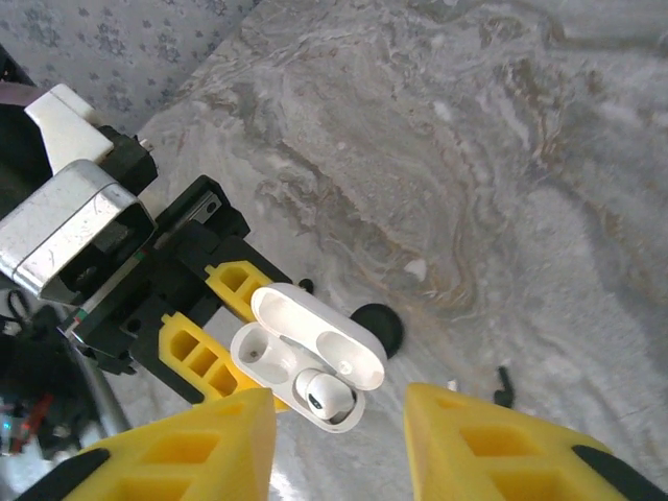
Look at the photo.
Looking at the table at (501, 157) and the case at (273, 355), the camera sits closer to the case.
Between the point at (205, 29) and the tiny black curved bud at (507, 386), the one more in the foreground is the tiny black curved bud at (507, 386).
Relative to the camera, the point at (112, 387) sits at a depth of 436 millimeters.
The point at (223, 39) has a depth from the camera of 700 millimeters.
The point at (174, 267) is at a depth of 190 millimeters.
